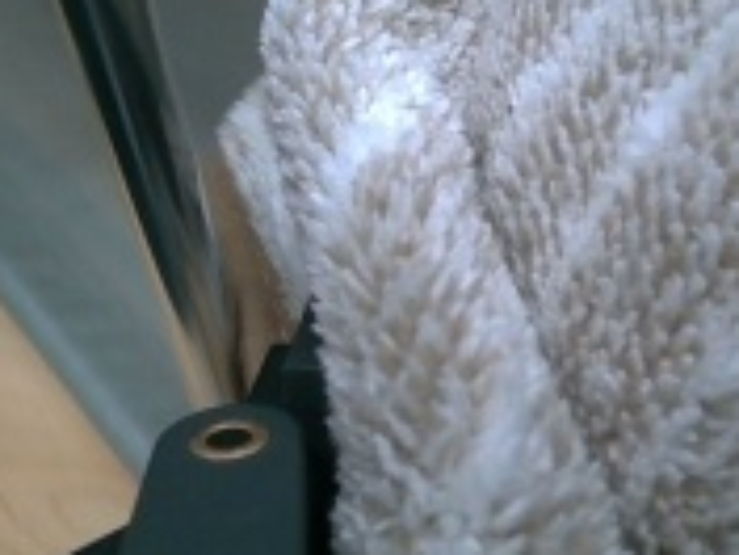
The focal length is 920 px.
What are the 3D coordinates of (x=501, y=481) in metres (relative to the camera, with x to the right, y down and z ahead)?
(0.010, 0.016, 0.071)

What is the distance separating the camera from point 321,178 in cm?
8.5

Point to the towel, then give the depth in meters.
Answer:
(673,182), 0.075 meters

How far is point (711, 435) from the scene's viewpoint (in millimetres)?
72

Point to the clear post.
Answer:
[115, 77]

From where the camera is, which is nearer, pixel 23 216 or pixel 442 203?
pixel 442 203

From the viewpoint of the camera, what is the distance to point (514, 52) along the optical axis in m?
0.086

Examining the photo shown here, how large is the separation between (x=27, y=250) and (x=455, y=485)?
26.7cm

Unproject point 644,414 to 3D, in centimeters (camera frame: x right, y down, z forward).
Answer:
(2.3, 1.1, 7.4)

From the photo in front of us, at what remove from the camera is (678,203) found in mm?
75

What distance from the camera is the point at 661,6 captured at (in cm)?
7.9

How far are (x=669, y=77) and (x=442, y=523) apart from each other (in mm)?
42

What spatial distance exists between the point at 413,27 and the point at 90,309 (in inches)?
8.50

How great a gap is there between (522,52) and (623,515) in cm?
4.3

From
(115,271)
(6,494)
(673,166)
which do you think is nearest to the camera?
(673,166)

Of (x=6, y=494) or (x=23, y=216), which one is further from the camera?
(x=23, y=216)

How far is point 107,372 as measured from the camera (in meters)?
0.263

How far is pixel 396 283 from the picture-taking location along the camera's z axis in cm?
7.9

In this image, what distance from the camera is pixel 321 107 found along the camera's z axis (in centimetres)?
8.8
